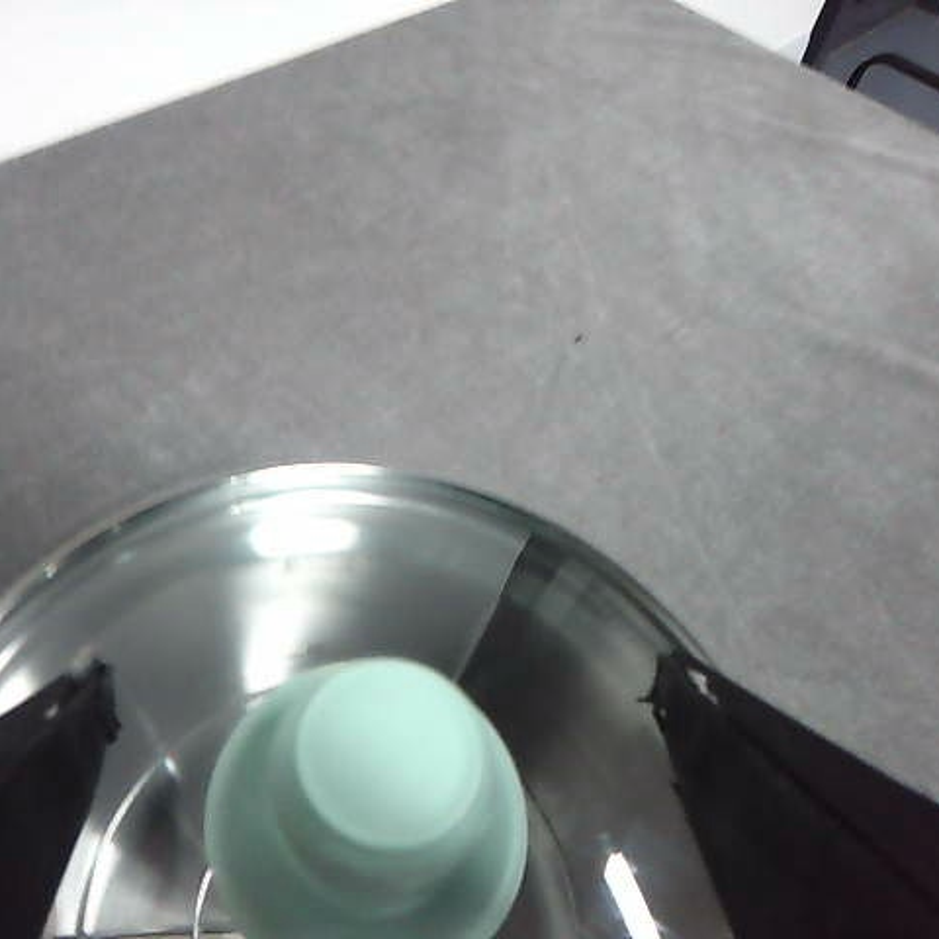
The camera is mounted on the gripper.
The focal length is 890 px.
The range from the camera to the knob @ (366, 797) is 4.7 inches.
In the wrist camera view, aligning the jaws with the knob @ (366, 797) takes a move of 0.1 inches left and 0.5 inches down.
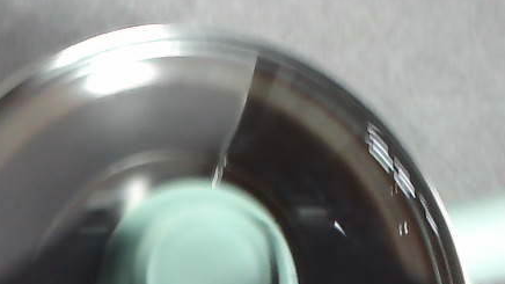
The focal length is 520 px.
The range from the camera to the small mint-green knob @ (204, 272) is 4.3 inches.
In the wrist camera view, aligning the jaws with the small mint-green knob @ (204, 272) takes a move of 0.1 inches left and 0.1 inches down.
